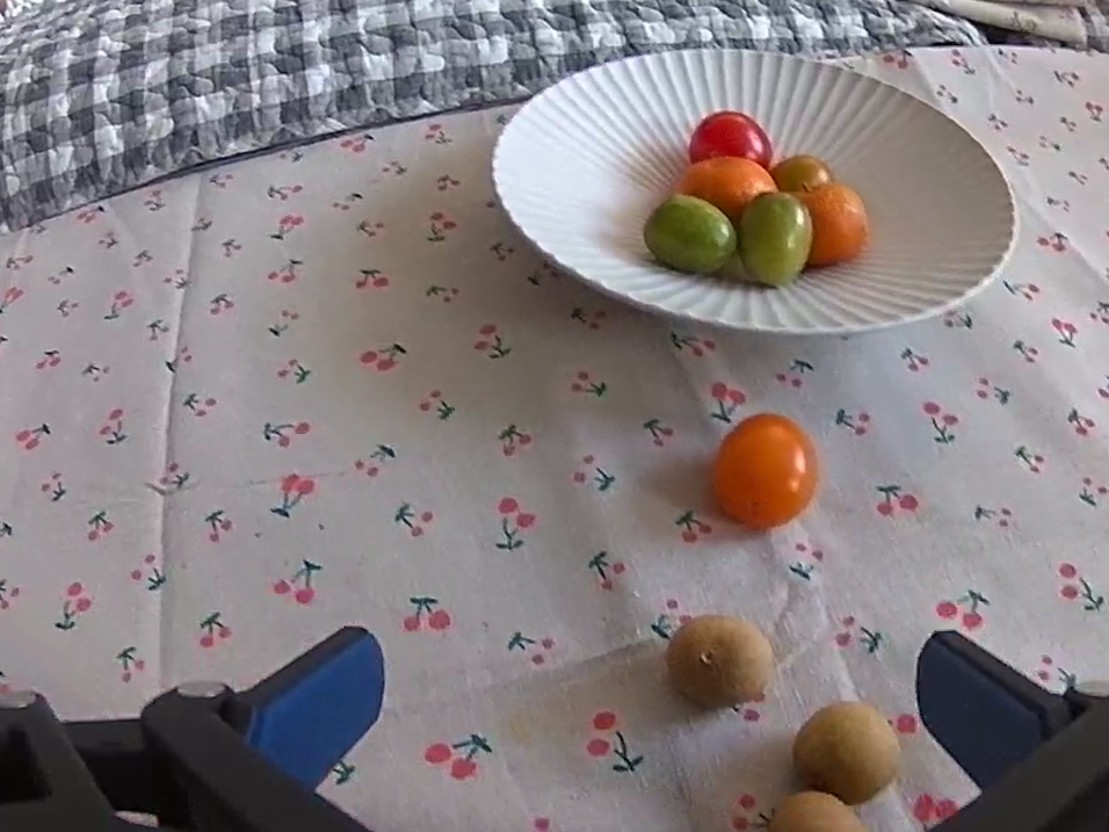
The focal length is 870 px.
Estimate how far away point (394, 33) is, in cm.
41.5
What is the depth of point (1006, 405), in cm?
30.6
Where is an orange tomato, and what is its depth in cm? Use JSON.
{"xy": [768, 457], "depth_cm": 25.9}
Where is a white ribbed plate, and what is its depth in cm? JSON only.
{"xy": [594, 149], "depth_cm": 36.7}
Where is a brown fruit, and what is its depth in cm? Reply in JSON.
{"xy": [846, 751], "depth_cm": 20.2}
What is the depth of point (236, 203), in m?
0.381
